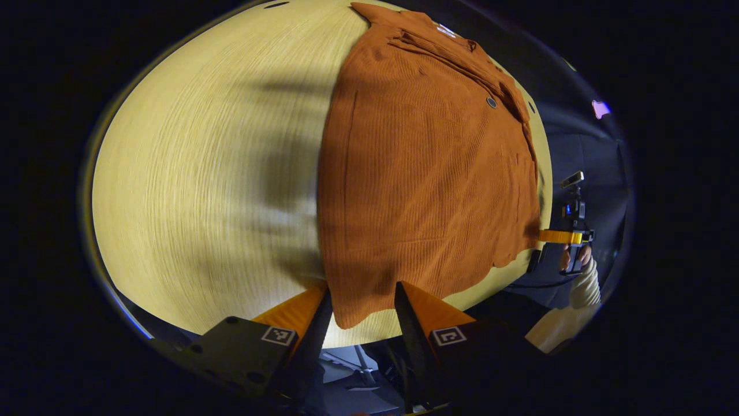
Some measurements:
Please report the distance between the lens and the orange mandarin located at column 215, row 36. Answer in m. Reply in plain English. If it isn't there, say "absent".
absent
Ranking the spot at pixel column 406, row 271 and the spot at pixel column 267, row 155 by distance from the camera, which comes out farther? Reply in plain English.
For the spot at pixel column 406, row 271 versus the spot at pixel column 267, row 155, the deeper object is the spot at pixel column 406, row 271.
